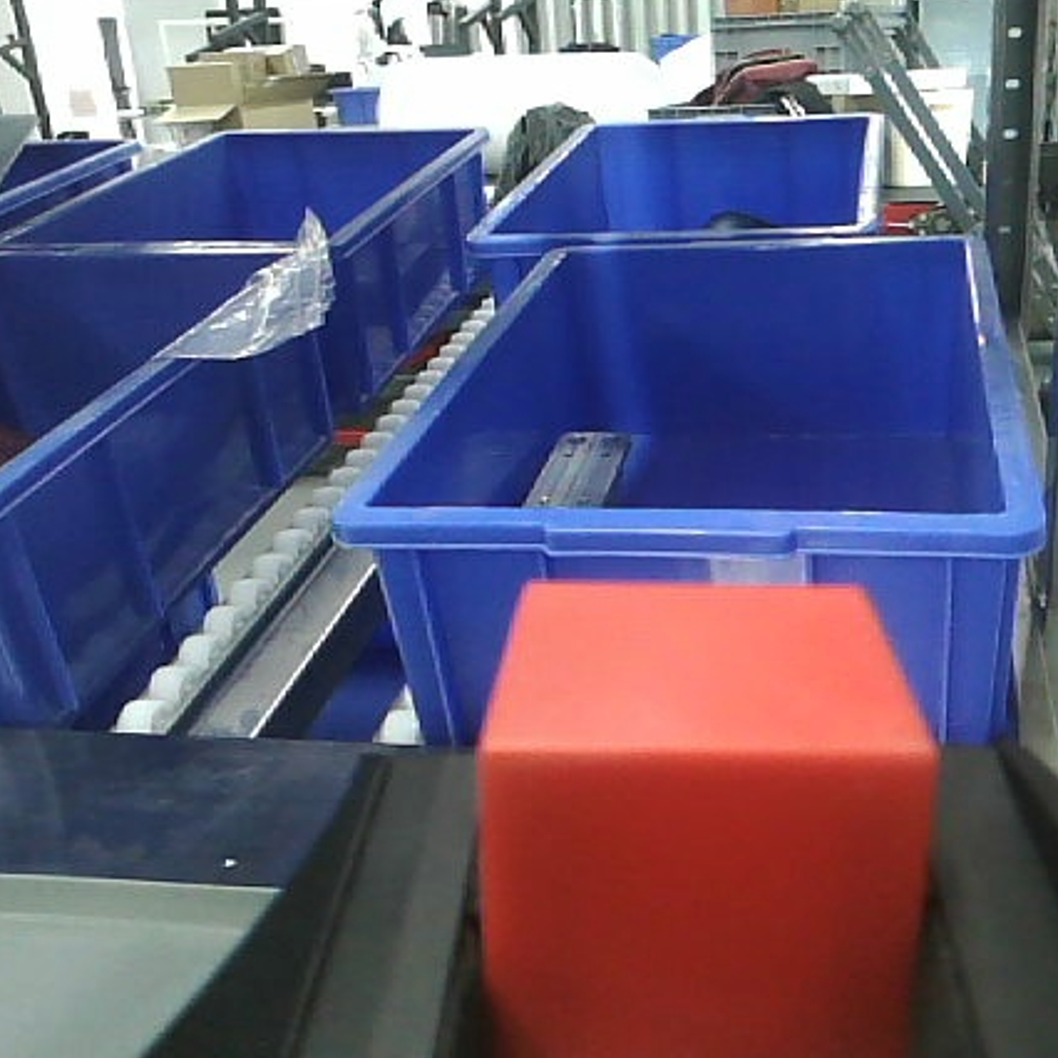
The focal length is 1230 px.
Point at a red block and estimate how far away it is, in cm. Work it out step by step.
Position in the image: (709, 758)
Edges: (483, 850), (925, 850)
Size in pixels = 925 - 483 = 442 px
Physical size ≈ 3.1 cm
Distance = focal length × physical size / size in pixels = 1230 × 3.1 / 442 = 8.6 cm
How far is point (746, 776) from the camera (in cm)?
8.2
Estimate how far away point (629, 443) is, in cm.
95.0
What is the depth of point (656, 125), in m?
1.40
